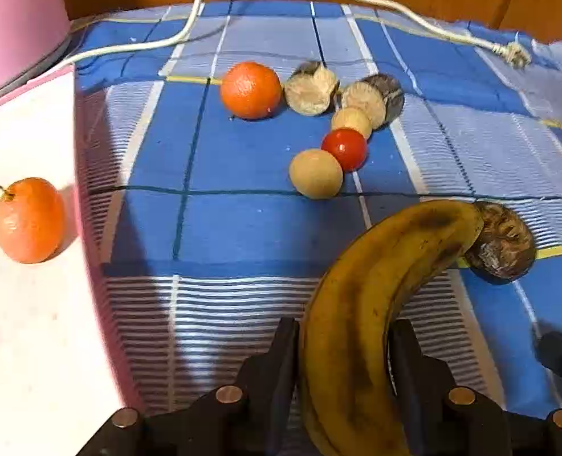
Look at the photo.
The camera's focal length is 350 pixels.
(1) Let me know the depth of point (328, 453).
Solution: Somewhere near 88 millimetres.
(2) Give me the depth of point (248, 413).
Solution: Its depth is about 72 millimetres.
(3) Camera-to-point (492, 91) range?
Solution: 281 millimetres, roughly.
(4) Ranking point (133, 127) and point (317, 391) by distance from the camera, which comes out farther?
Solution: Point (133, 127), by depth.
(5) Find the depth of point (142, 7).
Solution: It's roughly 375 millimetres from the lens.
